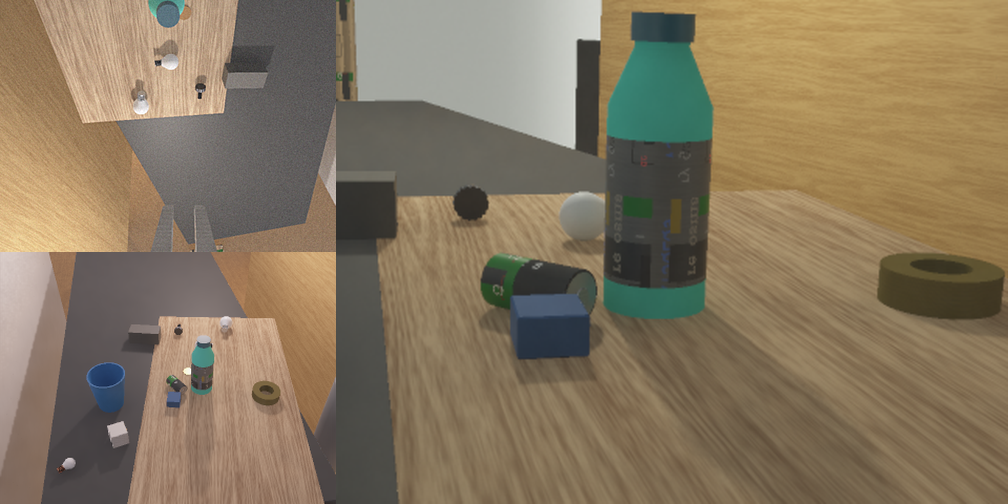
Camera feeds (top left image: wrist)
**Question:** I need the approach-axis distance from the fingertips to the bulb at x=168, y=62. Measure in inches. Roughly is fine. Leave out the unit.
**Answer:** 16

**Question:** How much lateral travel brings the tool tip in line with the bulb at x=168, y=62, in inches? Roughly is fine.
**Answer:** left: 1

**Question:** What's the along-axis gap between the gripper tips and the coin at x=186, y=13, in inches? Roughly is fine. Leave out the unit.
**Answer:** 17

